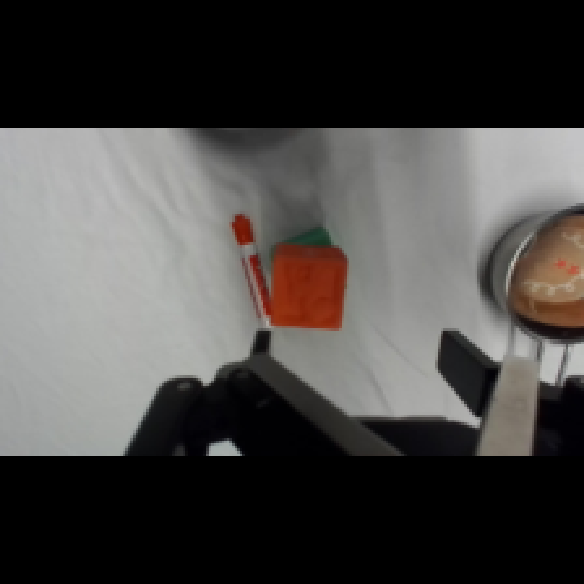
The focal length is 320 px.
(1) How far is the point at (241, 175) from where the picture was taken?
A. 171 mm B. 524 mm C. 299 mm D. 917 mm
Solution: C
(2) How far is the point at (217, 319) from where the picture was taken?
A. 341 mm B. 636 mm
Solution: A
(3) How far is the point at (95, 400) from where the picture was taken?
A. 670 mm B. 203 mm C. 369 mm D. 1217 mm
Solution: C
(4) How far is the point at (374, 314) from where the picture was taken?
A. 341 mm B. 112 mm C. 195 mm
Solution: A
(5) How far is the point at (431, 162) from where the picture was taken?
A. 181 mm B. 298 mm
Solution: B
(6) How far is the point at (126, 209) from where the picture was taken?
A. 307 mm B. 114 mm C. 187 mm
Solution: A
(7) From where this photo was taken, how far away is the point at (131, 222)?
A. 151 mm B. 311 mm
Solution: B
(8) So how far is the point at (126, 209) from the point at (131, 222) in mm?
Solution: 13 mm
